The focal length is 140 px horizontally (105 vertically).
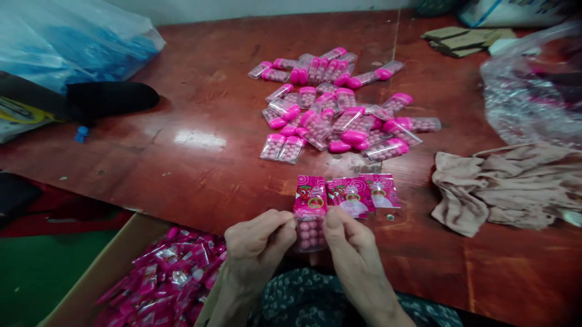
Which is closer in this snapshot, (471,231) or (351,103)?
(471,231)

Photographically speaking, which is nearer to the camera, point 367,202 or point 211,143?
point 367,202

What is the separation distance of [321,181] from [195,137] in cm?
31.7

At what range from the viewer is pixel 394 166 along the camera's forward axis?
0.246 metres

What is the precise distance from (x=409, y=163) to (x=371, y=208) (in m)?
0.129

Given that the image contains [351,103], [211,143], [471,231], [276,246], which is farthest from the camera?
[211,143]

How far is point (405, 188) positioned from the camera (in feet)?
0.753

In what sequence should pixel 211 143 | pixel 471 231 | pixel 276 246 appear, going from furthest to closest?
1. pixel 211 143
2. pixel 471 231
3. pixel 276 246

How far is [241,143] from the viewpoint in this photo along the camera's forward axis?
0.301m

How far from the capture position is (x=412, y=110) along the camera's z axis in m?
0.289

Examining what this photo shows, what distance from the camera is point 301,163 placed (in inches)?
10.52

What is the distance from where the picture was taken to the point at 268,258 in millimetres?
133

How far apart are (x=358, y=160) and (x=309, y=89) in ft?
0.787

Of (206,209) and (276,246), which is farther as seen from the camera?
(206,209)

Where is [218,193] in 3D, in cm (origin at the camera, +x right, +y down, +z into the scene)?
(-13.7, 7.5, 25.9)

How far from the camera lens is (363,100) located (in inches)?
12.28

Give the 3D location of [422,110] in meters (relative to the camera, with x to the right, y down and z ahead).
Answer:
(0.258, -0.139, 0.286)

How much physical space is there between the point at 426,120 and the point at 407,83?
14.1 cm

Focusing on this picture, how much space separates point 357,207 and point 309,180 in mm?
110

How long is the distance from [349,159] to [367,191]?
7.8 centimetres

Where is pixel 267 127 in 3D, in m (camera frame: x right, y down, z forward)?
(-0.058, -0.100, 0.310)

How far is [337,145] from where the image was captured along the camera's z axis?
26.5 centimetres

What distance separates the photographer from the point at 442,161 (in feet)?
0.763
